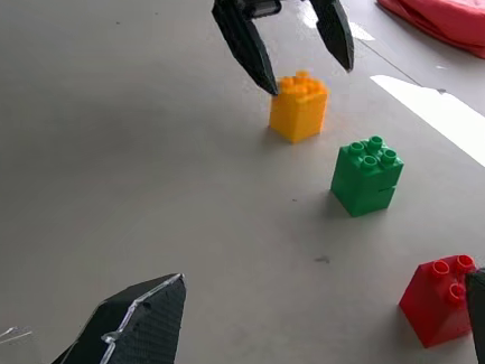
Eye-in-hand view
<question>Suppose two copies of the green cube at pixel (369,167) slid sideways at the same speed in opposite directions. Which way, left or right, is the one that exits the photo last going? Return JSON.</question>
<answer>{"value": "left"}</answer>
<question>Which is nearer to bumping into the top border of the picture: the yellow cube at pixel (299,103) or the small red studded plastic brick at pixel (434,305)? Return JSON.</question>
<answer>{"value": "the yellow cube"}</answer>
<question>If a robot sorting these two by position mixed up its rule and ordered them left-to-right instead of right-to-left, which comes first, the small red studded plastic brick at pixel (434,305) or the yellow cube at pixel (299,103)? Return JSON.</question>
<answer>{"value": "the yellow cube"}</answer>
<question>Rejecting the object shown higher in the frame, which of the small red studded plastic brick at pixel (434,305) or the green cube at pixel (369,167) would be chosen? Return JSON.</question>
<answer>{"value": "the small red studded plastic brick"}</answer>
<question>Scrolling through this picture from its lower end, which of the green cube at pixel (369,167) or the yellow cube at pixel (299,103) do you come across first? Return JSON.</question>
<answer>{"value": "the green cube"}</answer>
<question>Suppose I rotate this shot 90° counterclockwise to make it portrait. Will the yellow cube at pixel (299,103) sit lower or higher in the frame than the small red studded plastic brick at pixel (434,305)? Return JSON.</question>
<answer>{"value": "lower"}</answer>
